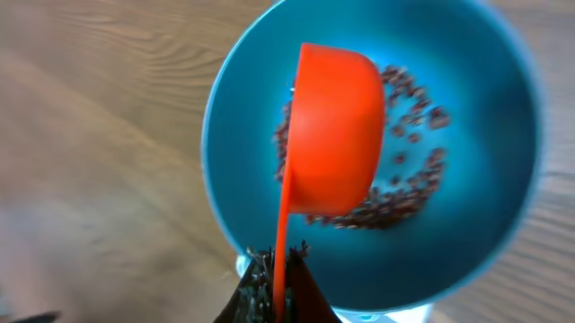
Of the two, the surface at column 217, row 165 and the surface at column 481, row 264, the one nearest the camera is the surface at column 481, row 264.
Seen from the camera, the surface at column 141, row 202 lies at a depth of 36.4 cm.
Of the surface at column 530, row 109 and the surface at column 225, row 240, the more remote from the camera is the surface at column 225, row 240.
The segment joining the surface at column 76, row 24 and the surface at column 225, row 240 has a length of 42.7 cm.
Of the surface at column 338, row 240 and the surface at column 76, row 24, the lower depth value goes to the surface at column 338, row 240.
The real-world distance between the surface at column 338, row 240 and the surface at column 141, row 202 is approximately 27.4 cm.
